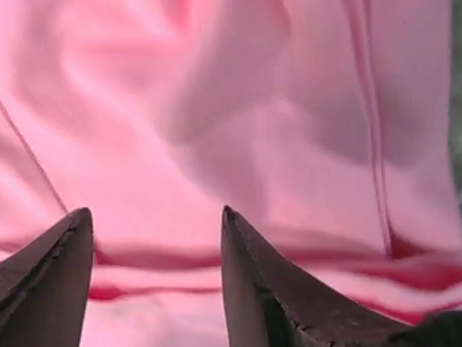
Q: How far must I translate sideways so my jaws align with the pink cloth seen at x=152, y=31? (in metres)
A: 0.002 m to the left
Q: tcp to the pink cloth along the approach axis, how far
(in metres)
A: roughly 0.062 m
